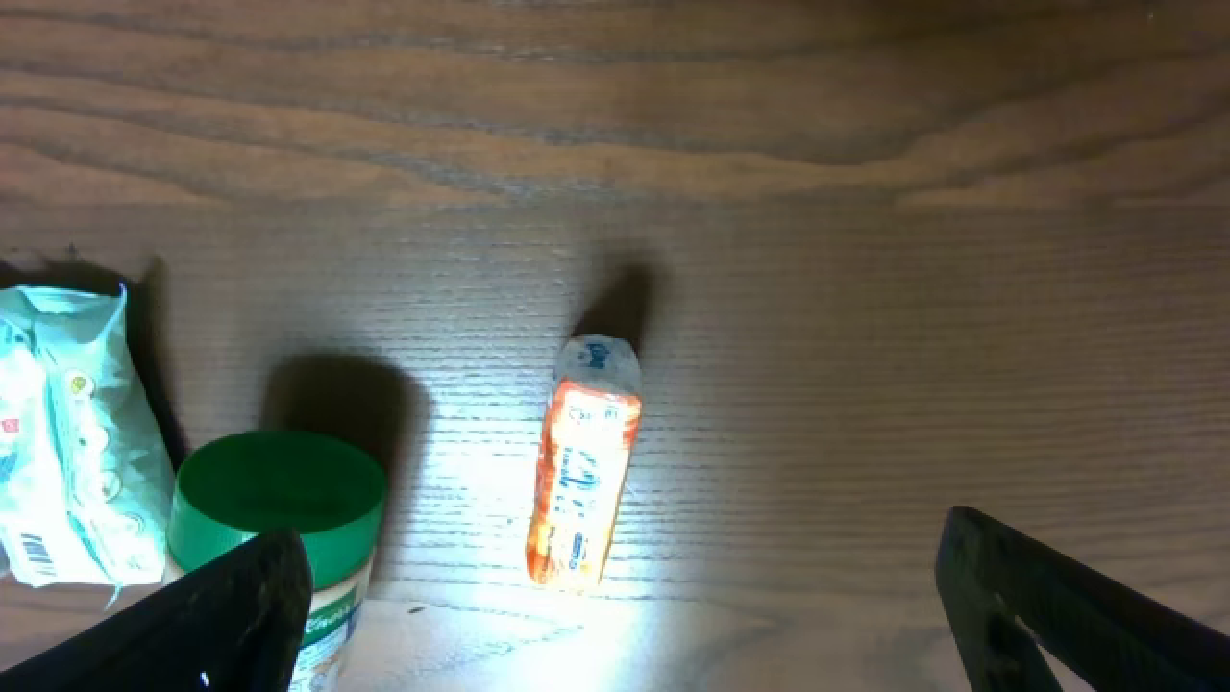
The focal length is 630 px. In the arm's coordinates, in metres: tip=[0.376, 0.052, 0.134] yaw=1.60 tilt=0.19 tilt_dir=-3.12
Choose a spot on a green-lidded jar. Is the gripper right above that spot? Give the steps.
Green-lidded jar: pixel (262, 481)
Going straight down, the gripper lands at: (609, 384)
Gap right in the image ≈ -0.116 m
Gap up in the image ≈ -0.039 m
Image right, in the arm's axes = (cos(yaw), sin(yaw)) = (cos(1.60), sin(1.60)) = (-0.029, 1.000)
Image up, in the arm's axes = (-sin(yaw), cos(yaw)) = (-1.000, -0.029)
Move = gap right · image right + gap up · image up = -0.116 · (-0.029, 1.000) + (-0.039) · (-1.000, -0.029) = (0.042, -0.115) m
New position = tip + move = (0.376, 0.052) + (0.042, -0.115) = (0.418, -0.063) m
Distance to move = √(0.042² + (-0.115)²) = 0.122 m
Lined up (within 0.02 m)? 0.122 ≥ 0.02, so no
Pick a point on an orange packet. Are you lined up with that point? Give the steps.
Orange packet: pixel (590, 423)
Going straight down, the gripper lands at: (609, 384)
Gap right in the image ≈ -0.005 m
Gap up in the image ≈ -0.011 m
Image right, in the arm's axes = (cos(yaw), sin(yaw)) = (cos(1.60), sin(1.60)) = (-0.029, 1.000)
Image up, in the arm's axes = (-sin(yaw), cos(yaw)) = (-1.000, -0.029)
Move = gap right · image right + gap up · image up = -0.005 · (-0.029, 1.000) + (-0.011) · (-1.000, -0.029) = (0.011, -0.005) m
New position = tip + move = (0.376, 0.052) + (0.011, -0.005) = (0.387, 0.047) m
Distance to move = √(0.011² + (-0.005)²) = 0.012 m
Lined up (within 0.02 m)? 0.012 < 0.02, so yes
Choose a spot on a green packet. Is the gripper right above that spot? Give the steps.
Green packet: pixel (83, 450)
Going straight down, the gripper lands at: (609, 384)
Gap right in the image ≈ -0.185 m
Gap up in the image ≈ -0.033 m
Image right, in the arm's axes = (cos(yaw), sin(yaw)) = (cos(1.60), sin(1.60)) = (-0.029, 1.000)
Image up, in the arm's axes = (-sin(yaw), cos(yaw)) = (-1.000, -0.029)
Move = gap right · image right + gap up · image up = -0.185 · (-0.029, 1.000) + (-0.033) · (-1.000, -0.029) = (0.038, -0.184) m
New position = tip + move = (0.376, 0.052) + (0.038, -0.184) = (0.414, -0.132) m
Distance to move = √(0.038² + (-0.184)²) = 0.188 m
Lined up (within 0.02 m)? 0.188 ≥ 0.02, so no
